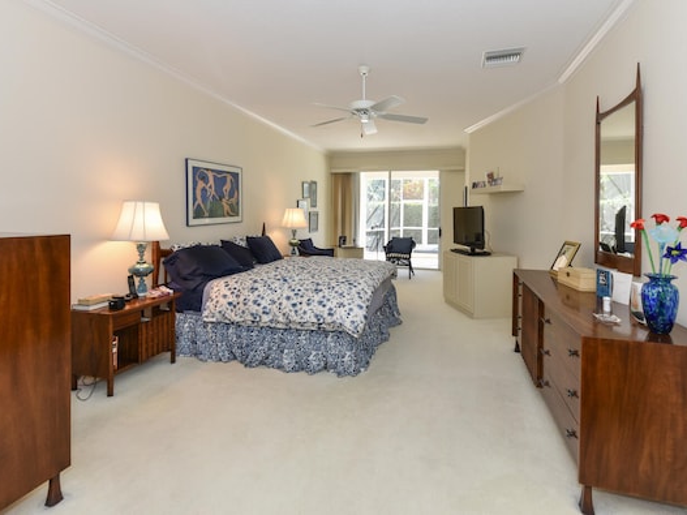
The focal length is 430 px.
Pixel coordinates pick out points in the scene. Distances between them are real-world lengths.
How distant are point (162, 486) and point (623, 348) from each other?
2180mm

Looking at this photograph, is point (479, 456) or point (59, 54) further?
point (59, 54)

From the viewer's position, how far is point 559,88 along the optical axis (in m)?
4.71

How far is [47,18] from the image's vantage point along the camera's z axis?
278 cm

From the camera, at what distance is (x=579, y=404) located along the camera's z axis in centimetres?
202

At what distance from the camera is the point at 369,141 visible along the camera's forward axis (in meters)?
8.31

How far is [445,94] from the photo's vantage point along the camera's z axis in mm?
5119

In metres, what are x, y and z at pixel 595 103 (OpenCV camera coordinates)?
(2.07, -1.27, 3.68)

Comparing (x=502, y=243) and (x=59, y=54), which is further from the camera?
(x=502, y=243)

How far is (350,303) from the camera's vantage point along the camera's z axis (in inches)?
137

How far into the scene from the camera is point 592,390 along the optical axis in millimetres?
1928

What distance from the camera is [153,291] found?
3.66m

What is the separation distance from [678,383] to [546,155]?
12.1 feet

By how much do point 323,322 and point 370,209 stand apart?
7.07 m

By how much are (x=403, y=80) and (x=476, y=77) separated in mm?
748

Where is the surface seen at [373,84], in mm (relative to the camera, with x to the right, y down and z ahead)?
(310, -1851, 4582)

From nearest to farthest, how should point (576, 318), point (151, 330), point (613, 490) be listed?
1. point (613, 490)
2. point (576, 318)
3. point (151, 330)

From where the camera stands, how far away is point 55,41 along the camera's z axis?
2.85 metres

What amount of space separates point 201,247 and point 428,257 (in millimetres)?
6948

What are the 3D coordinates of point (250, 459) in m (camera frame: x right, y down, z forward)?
(-0.50, 1.08, 2.25)

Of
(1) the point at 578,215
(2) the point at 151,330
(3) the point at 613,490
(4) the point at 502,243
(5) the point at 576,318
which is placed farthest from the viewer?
(4) the point at 502,243

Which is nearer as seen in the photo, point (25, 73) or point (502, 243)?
point (25, 73)

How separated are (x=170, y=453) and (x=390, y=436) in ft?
4.11
